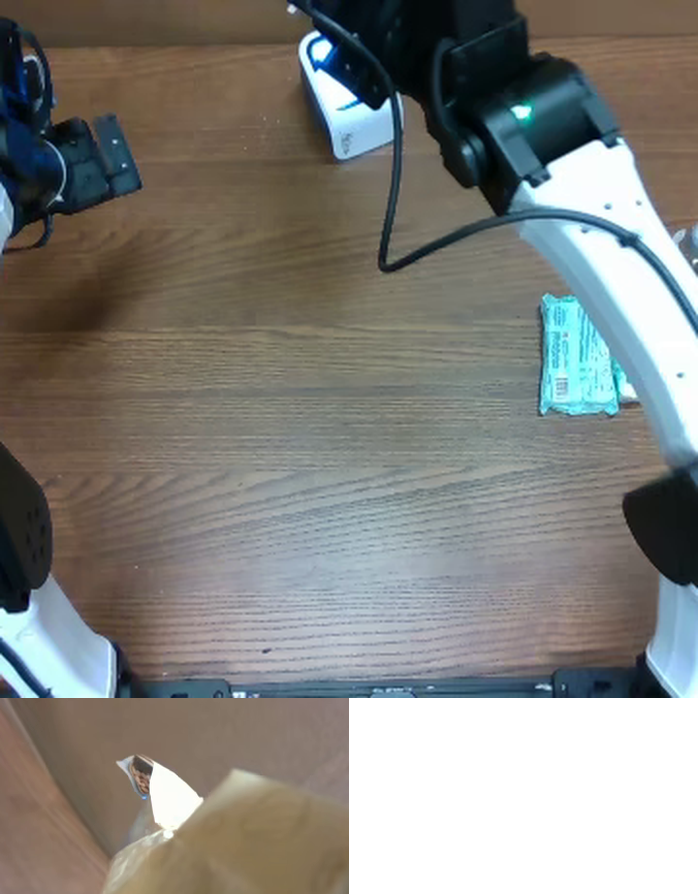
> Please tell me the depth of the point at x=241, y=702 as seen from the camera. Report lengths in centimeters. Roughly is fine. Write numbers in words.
Thirty-two centimetres
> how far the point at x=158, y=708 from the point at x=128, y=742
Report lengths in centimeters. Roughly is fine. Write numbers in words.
Seven centimetres
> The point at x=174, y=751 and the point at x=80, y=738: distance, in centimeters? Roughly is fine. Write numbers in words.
Nineteen centimetres
